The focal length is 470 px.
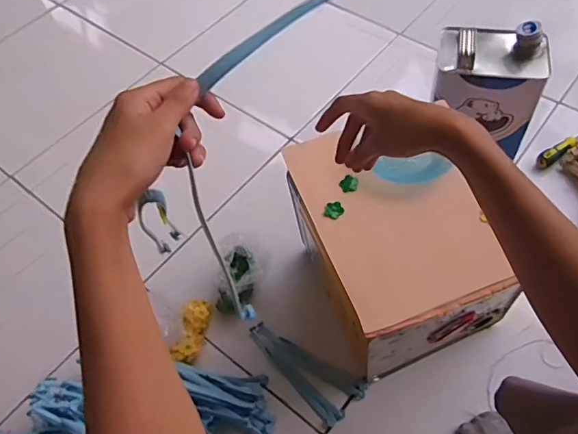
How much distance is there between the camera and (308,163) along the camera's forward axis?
0.591 m

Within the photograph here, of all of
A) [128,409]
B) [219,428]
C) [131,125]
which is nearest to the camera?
[128,409]

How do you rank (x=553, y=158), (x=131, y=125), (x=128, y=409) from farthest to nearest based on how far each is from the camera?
1. (x=553, y=158)
2. (x=131, y=125)
3. (x=128, y=409)

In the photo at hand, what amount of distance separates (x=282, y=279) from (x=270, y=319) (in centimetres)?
6.5

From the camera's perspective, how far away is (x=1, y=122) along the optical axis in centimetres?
114.7

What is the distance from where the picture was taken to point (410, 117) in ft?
1.139

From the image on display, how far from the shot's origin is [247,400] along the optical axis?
68.0 cm

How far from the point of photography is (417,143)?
352 mm

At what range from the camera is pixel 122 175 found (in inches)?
11.48

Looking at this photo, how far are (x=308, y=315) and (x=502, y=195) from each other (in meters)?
0.460

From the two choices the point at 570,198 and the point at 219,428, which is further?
the point at 570,198

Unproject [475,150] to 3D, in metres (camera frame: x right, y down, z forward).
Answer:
(0.135, -0.048, 0.323)

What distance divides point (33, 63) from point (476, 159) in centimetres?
128.9

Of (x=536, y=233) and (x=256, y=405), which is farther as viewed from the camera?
(x=256, y=405)

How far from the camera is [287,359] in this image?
0.713 metres

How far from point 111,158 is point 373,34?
97.0 cm

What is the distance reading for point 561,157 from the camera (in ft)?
2.638

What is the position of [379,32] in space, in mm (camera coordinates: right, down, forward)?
(219, -444, 1111)

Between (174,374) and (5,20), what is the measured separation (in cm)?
157.7

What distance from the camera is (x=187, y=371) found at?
2.234ft

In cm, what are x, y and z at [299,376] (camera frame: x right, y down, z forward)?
(1.8, 24.0, 70.0)

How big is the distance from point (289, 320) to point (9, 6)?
1.362 meters
